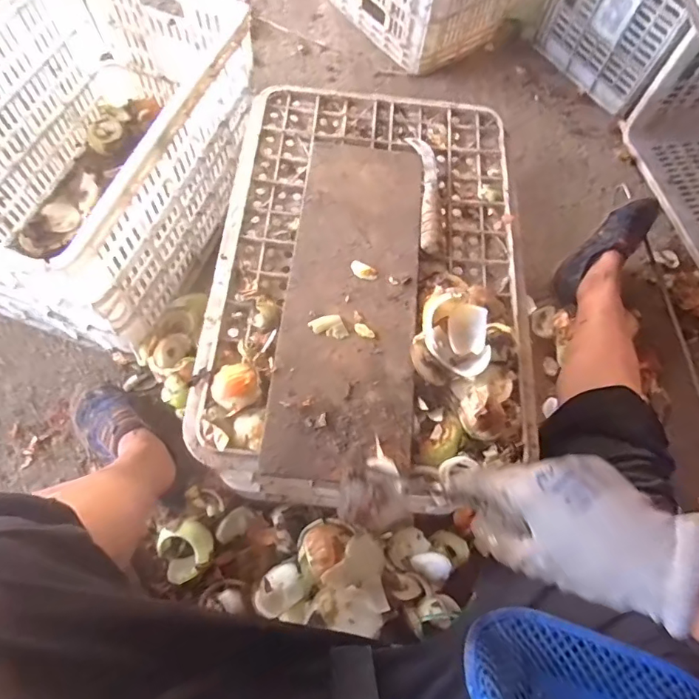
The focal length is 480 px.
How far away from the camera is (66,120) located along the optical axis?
0.818 metres

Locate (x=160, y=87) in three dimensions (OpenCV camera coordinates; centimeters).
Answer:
(-33.9, -47.1, 86.6)

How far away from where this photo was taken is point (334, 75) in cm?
101.5

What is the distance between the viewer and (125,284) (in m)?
0.656

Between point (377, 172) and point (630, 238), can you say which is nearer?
point (377, 172)

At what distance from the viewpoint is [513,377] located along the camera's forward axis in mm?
480

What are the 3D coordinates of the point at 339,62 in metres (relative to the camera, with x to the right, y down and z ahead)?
(-0.021, -0.610, 1.025)

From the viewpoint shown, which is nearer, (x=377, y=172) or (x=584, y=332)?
(x=377, y=172)

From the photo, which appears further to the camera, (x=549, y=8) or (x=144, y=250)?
(x=549, y=8)

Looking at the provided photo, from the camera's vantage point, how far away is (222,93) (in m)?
0.705

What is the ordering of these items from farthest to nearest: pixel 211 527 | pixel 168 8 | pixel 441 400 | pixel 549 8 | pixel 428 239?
pixel 549 8
pixel 168 8
pixel 211 527
pixel 428 239
pixel 441 400

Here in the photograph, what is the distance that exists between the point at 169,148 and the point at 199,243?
0.585 feet

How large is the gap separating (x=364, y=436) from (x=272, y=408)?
9.2 centimetres

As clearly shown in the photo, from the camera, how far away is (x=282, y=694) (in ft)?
1.093

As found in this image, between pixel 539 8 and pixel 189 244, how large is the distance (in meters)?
0.916

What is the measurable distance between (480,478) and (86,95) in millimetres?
907

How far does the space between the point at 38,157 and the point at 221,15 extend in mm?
376

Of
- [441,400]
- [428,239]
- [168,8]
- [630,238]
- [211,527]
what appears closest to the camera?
[441,400]

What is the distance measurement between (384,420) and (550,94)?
3.115 feet

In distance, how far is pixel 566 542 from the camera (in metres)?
0.289

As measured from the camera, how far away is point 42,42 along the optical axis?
74.1 cm

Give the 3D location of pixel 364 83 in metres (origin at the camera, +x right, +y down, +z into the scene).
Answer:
(0.032, -0.558, 1.012)

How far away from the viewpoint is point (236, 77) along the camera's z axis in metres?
0.724
